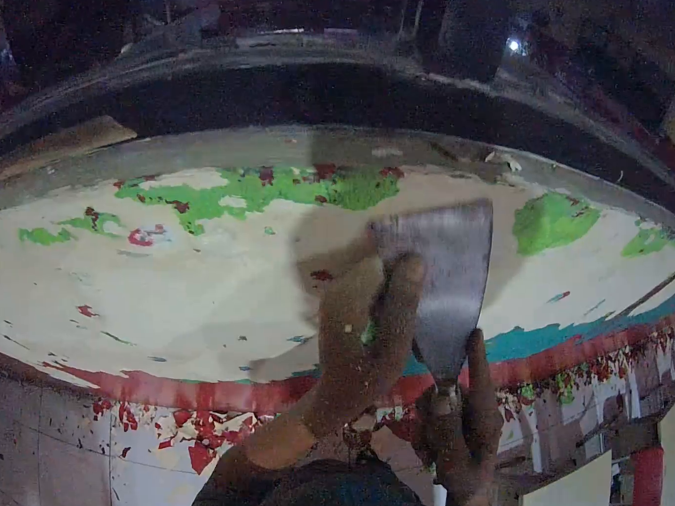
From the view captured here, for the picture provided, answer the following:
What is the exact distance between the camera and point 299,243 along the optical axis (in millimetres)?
179

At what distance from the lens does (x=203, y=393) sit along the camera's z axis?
116.8 cm

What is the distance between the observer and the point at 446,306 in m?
0.178

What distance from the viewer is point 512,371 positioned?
1.363 metres

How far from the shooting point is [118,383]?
3.558ft

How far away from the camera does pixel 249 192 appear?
14.3 centimetres

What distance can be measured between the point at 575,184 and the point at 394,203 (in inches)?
5.88

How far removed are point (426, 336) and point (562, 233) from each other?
142 mm

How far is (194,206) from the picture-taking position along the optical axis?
0.478ft

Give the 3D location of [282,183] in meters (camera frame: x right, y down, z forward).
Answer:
(-0.025, -0.033, 0.140)

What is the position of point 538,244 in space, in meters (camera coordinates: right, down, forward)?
(0.163, -0.010, 0.207)

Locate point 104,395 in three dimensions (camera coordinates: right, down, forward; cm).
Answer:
(-116.0, 69.5, 105.9)

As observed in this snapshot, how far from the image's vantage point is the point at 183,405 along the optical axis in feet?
3.658

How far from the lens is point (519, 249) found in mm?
208
